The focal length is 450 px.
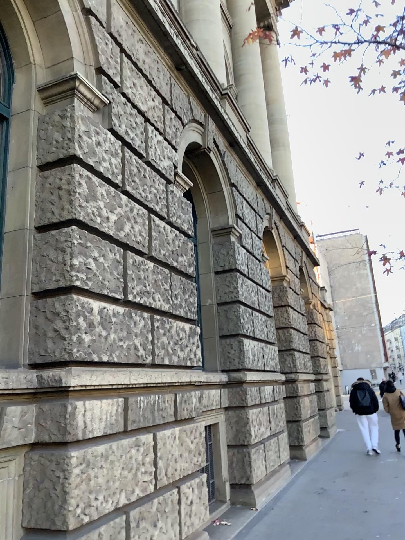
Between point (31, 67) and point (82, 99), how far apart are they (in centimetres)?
58

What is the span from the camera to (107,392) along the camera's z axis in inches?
129

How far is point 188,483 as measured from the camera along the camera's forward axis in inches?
167

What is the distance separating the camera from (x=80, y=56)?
12.1 feet

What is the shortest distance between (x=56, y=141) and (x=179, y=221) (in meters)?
1.77

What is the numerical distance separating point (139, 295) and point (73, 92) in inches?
68.6

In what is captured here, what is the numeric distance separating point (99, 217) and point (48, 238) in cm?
45

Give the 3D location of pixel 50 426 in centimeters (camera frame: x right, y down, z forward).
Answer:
(-100, 108, 298)

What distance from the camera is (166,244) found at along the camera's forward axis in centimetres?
458

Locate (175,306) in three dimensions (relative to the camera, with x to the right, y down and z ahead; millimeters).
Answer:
(-269, 422, 4547)

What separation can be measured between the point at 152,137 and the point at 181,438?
10.0ft

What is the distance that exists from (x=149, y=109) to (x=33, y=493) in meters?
3.69

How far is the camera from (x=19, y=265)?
3289 mm

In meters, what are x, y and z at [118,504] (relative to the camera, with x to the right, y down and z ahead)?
(-0.59, 1.70, 3.17)

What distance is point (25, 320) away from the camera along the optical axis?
3125mm

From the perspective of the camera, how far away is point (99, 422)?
3166mm

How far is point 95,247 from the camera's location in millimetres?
3457

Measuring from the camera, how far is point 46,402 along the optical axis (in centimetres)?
296
